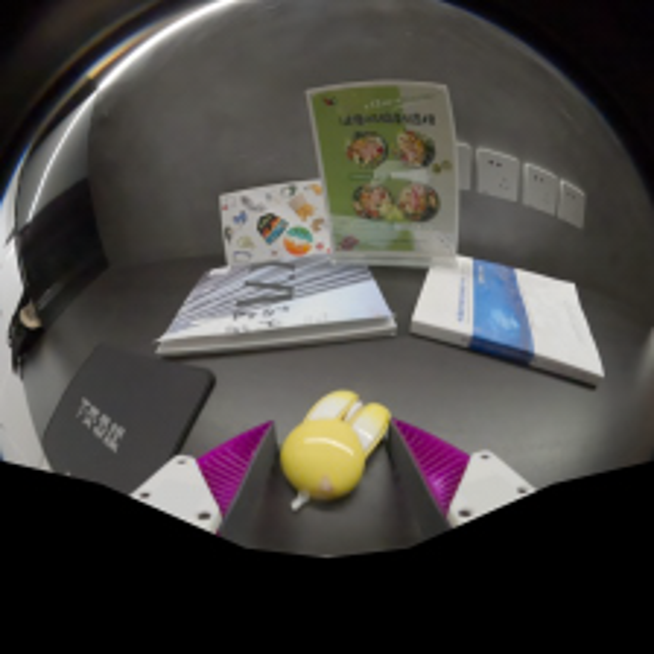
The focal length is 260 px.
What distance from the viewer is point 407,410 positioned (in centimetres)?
21.2

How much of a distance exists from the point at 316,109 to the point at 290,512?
47.8cm

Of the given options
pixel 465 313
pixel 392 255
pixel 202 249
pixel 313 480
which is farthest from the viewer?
pixel 202 249

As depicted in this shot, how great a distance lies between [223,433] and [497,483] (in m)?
0.213

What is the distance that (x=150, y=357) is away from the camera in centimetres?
28.6

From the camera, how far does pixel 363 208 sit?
368 mm

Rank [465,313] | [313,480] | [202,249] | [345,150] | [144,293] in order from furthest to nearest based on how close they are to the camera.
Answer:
[202,249]
[144,293]
[345,150]
[465,313]
[313,480]

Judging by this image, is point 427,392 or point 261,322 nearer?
point 427,392

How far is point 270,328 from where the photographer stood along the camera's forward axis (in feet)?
0.937

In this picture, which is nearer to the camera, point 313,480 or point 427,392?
point 313,480

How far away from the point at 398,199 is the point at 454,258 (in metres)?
0.132

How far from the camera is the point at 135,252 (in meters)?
0.627

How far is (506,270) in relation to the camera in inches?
14.10

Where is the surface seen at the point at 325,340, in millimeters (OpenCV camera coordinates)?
(-2, 16, 290)

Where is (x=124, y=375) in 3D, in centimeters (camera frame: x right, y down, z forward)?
(-27.5, 6.6, 25.6)

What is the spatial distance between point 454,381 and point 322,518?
0.580ft

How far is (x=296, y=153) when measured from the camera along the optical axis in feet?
1.286

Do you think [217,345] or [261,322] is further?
[261,322]

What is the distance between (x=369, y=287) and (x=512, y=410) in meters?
0.249

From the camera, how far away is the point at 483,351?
0.256m

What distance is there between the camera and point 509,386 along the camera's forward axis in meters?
0.212

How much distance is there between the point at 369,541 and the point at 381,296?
28.5 cm

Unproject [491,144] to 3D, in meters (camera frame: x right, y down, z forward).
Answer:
(0.293, -0.324, 0.285)
